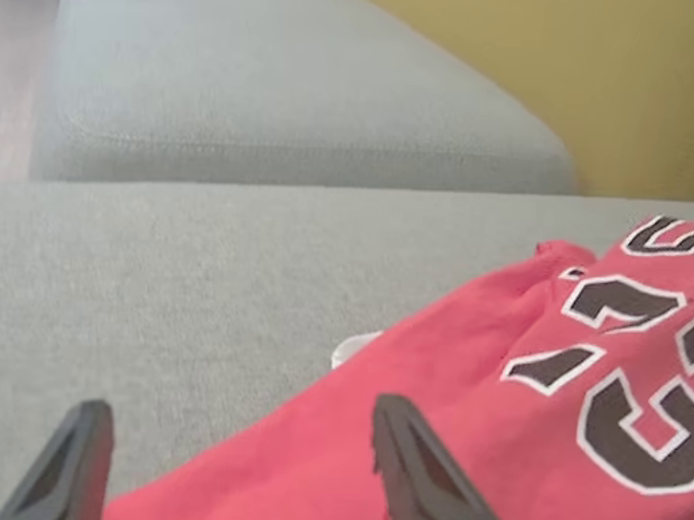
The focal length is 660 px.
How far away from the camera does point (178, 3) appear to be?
927 millimetres

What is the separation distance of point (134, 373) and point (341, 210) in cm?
20.5

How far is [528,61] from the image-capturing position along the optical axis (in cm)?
92.3

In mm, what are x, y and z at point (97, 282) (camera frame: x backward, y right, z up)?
(-299, -117, -9)

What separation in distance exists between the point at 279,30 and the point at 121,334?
0.668 meters

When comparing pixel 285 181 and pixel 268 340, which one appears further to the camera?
pixel 285 181

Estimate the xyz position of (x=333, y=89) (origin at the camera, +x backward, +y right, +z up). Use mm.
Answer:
(-708, -16, 171)

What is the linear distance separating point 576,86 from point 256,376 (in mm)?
696

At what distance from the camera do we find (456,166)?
0.696 metres

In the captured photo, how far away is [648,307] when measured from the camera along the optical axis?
0.825 feet

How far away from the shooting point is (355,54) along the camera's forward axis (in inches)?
32.00

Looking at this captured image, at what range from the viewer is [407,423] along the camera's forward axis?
0.319 feet

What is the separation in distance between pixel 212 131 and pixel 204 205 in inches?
9.21

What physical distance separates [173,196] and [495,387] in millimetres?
267

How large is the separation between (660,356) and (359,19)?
2.850 ft

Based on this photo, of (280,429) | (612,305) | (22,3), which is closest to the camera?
(280,429)

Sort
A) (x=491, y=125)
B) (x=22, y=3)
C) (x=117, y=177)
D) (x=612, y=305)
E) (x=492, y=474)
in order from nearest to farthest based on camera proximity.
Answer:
(x=492, y=474) < (x=612, y=305) < (x=117, y=177) < (x=491, y=125) < (x=22, y=3)

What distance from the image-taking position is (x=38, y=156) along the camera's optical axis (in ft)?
2.044

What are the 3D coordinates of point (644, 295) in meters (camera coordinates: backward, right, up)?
(-0.256, 0.106, -0.014)

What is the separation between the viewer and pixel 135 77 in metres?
0.658

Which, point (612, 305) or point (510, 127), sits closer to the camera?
point (612, 305)

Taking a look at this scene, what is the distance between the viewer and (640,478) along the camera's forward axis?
0.196m

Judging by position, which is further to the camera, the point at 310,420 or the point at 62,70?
the point at 62,70
